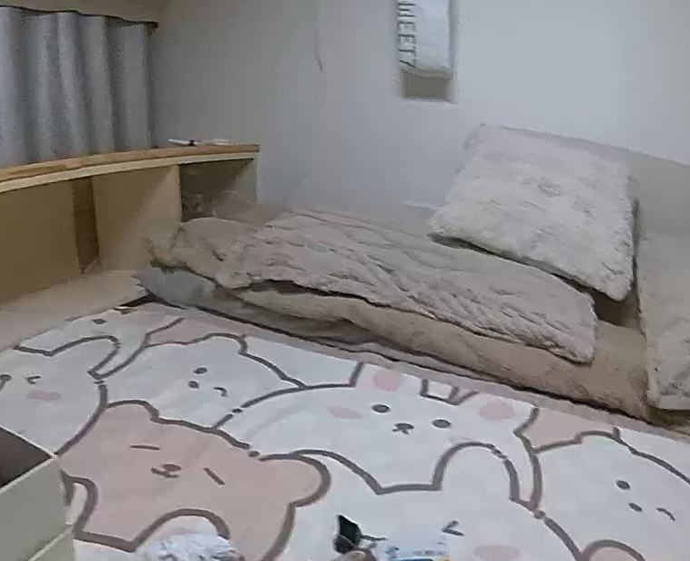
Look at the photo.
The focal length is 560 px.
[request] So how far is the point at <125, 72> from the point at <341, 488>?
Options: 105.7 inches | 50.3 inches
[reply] 50.3 inches
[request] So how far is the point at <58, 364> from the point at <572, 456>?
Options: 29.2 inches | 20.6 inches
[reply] 29.2 inches
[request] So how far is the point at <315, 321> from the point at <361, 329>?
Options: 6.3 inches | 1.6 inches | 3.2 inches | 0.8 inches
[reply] 3.2 inches
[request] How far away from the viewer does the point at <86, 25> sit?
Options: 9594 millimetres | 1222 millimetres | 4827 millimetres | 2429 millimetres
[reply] 1222 millimetres
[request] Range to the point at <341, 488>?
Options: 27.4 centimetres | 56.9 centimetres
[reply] 56.9 centimetres
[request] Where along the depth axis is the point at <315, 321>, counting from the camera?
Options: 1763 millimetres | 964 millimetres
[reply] 964 millimetres
